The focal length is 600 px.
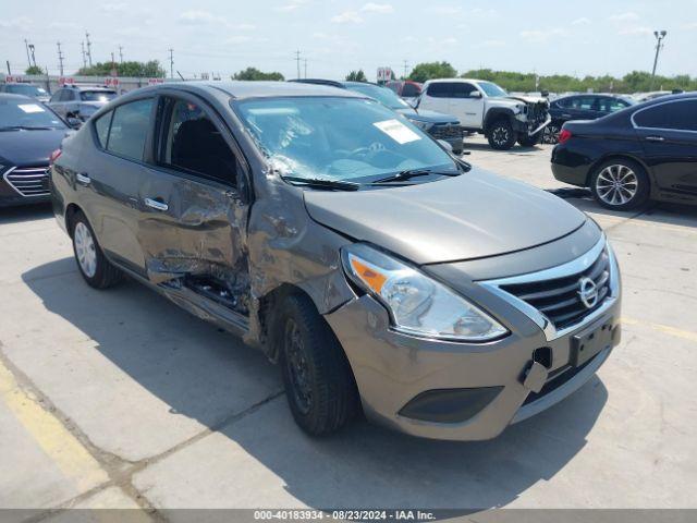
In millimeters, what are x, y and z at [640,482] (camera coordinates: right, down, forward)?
(1301, 981, 2668)

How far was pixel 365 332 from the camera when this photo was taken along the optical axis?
2484 millimetres

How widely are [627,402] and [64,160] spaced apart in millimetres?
4670

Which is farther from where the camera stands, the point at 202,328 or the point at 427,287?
the point at 202,328

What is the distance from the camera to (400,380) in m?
2.45

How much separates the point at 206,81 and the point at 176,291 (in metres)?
1.42

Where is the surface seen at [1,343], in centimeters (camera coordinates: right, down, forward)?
(-239, 57, 414)

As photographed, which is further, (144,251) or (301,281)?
(144,251)

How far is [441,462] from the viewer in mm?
2820

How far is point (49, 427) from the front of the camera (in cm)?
313

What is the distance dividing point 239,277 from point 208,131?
97 cm

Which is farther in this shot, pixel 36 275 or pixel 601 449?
pixel 36 275

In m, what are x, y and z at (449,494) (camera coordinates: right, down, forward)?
(0.44, 1.01, 2.60)

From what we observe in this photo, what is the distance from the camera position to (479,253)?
2572mm

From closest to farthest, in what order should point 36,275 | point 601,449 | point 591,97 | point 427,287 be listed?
1. point 427,287
2. point 601,449
3. point 36,275
4. point 591,97

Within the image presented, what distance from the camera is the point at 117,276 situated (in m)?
4.94

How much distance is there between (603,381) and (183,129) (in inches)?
119

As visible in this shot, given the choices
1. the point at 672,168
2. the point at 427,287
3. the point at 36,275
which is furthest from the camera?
the point at 672,168

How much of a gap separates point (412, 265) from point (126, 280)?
137 inches

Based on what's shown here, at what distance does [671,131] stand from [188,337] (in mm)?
6377

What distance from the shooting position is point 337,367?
2678mm

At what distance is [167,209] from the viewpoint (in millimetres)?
3744

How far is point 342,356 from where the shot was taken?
8.86 feet
